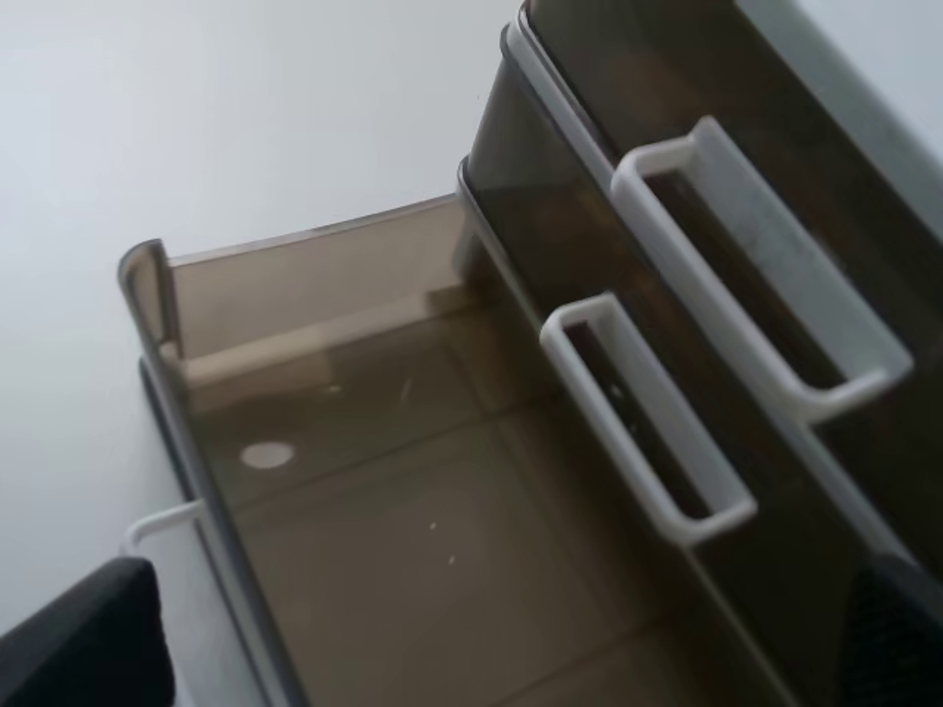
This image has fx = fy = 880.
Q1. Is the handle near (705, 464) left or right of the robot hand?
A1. right

